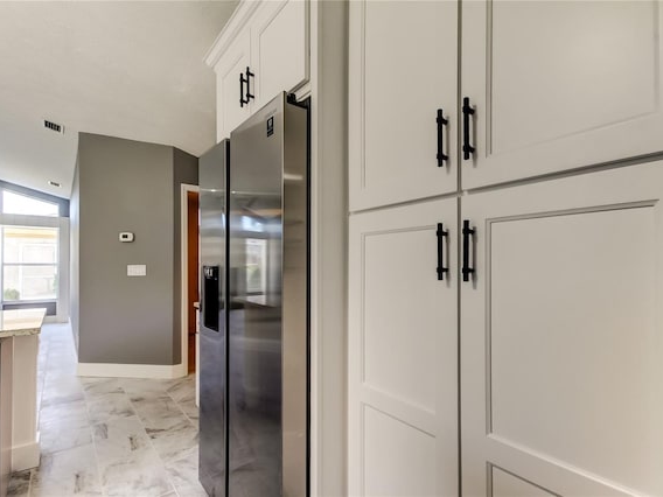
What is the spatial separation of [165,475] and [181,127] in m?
2.92

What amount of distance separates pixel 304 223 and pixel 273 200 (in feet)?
0.44

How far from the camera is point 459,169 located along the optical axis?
920 millimetres

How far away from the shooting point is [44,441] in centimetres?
263

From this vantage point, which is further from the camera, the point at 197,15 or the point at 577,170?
the point at 197,15

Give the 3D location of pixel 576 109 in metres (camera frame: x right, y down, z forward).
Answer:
(0.46, -0.26, 0.71)

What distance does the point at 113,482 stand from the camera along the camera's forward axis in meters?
2.13

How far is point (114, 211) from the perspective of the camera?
4.18 metres

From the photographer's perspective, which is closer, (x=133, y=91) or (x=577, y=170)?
(x=577, y=170)

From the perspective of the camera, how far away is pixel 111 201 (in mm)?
4179

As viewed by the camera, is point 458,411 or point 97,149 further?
point 97,149

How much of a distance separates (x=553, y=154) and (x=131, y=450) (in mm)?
2875

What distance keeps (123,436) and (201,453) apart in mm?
1135

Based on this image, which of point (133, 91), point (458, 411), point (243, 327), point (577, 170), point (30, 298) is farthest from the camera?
point (30, 298)

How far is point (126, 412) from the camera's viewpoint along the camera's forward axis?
3.14m

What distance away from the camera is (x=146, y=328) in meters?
4.13

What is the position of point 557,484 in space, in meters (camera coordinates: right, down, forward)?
(0.43, 0.45, 0.73)

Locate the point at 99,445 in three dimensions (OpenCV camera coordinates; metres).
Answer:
(-1.55, 1.31, 2.57)

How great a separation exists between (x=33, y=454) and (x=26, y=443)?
0.25 ft

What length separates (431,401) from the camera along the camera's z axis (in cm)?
99

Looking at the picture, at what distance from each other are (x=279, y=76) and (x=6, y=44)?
2415mm

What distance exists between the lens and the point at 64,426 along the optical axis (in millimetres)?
2868

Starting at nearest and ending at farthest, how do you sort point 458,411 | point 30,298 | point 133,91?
1. point 458,411
2. point 133,91
3. point 30,298
